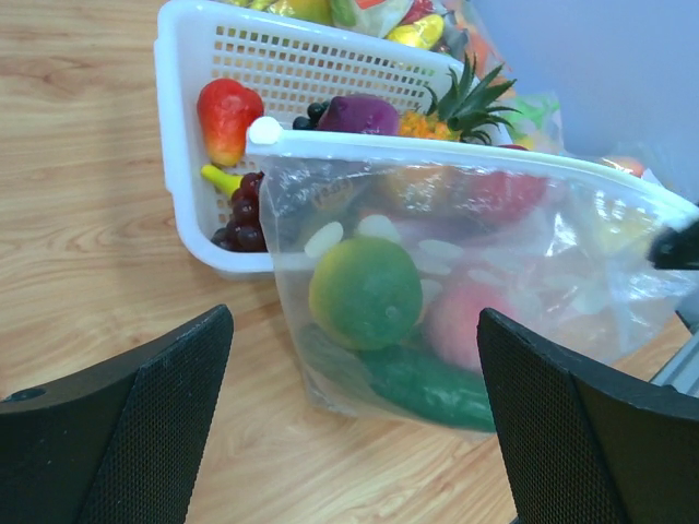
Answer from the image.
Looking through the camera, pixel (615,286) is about 0.21 m away.
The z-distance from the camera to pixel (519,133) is 0.48 m.
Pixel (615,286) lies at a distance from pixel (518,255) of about 0.05 m.
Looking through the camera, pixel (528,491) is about 0.11 m away.
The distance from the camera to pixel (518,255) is 0.22 m.
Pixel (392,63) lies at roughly 0.47 m from the camera.
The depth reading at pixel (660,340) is 0.60 m.
